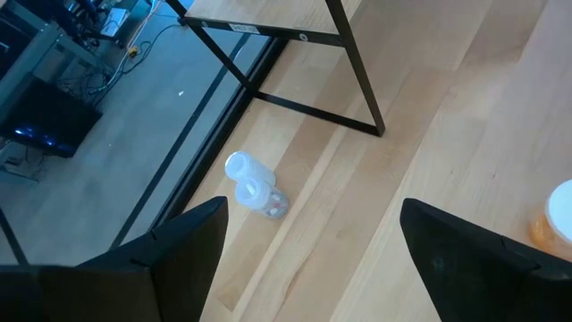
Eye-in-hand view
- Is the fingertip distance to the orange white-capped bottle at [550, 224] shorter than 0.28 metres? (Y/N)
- Y
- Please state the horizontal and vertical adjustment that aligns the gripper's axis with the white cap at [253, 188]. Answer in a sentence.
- Move 0.046 metres to the left and 0.067 metres down.
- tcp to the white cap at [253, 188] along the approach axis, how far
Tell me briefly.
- Close to 0.170 metres.
